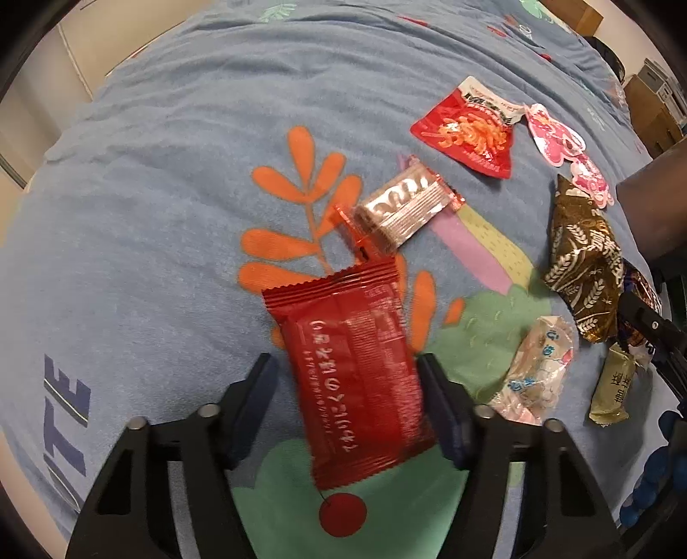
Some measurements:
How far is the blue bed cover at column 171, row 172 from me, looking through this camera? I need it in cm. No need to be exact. 11 cm from the camera.
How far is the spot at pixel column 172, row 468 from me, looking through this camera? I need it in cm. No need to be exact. 8 cm from the camera.
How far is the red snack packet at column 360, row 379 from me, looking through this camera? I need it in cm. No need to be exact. 9 cm from the camera.
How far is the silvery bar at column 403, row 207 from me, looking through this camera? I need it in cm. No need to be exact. 11 cm from the camera.
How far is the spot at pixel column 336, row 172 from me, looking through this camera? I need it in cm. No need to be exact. 12 cm from the camera.
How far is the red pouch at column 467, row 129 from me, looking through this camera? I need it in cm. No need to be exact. 13 cm from the camera.
